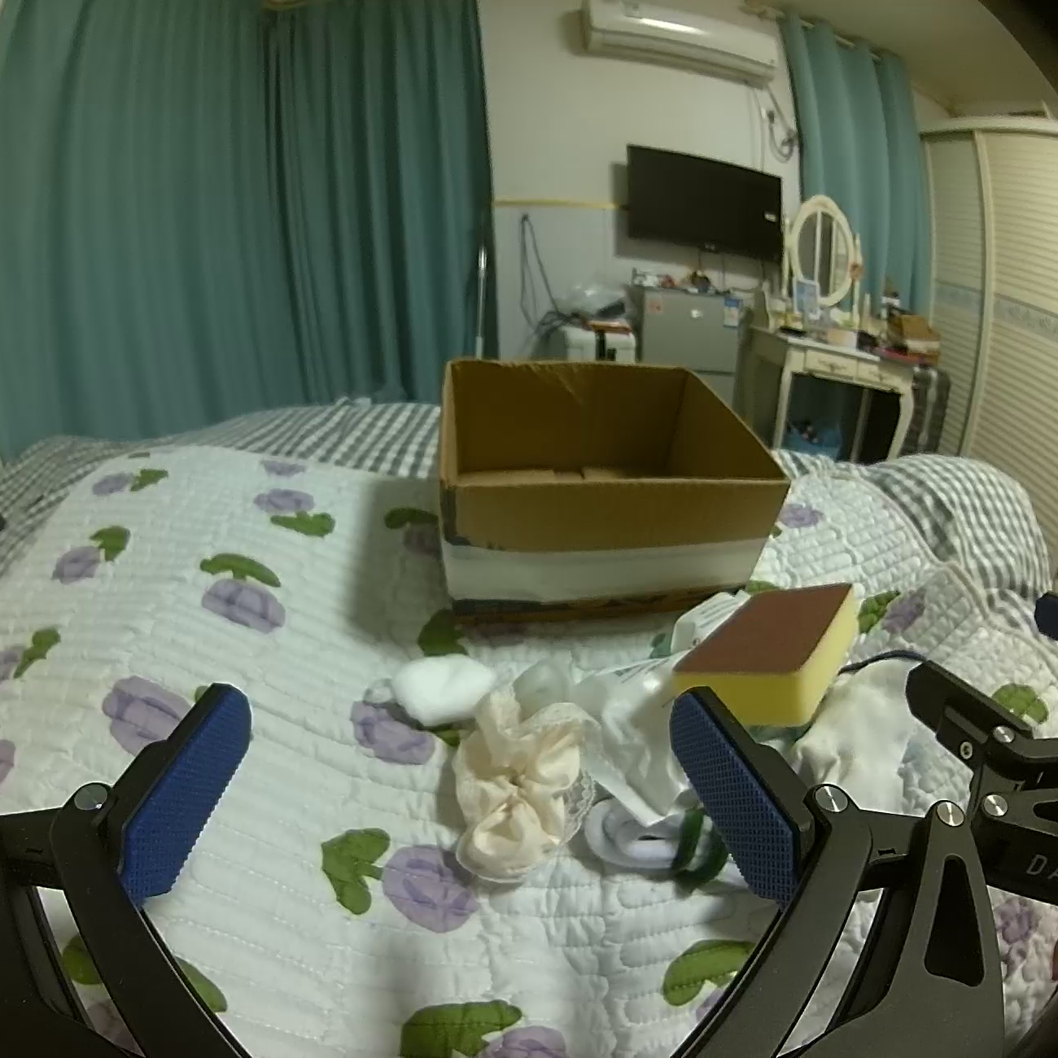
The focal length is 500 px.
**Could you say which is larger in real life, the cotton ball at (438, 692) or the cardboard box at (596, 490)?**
cardboard box

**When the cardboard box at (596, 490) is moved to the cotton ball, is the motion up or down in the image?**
down

